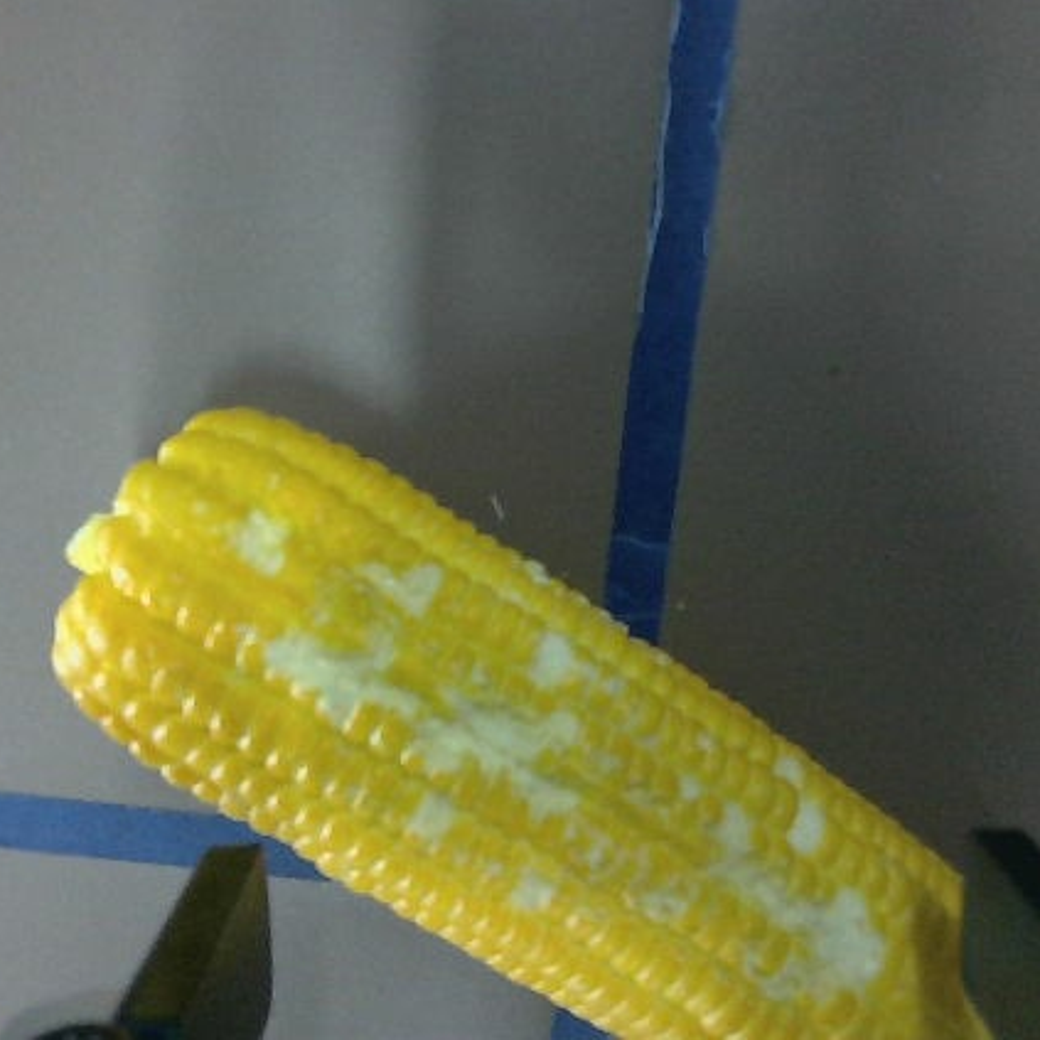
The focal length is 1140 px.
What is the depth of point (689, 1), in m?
0.18
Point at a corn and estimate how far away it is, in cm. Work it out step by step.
Position in the image: (512, 773)
Edge pixels: (442, 937), (623, 633)
Size in the image = sqrt((623 - 442)**2 + (937 - 633)**2) = 354 px
Real size ~ 4.7 cm
Depth = focal length * real size / size in the image = 1140 * 4.7 / 354 = 15.1 cm
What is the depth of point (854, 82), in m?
0.18
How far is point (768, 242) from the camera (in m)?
0.18
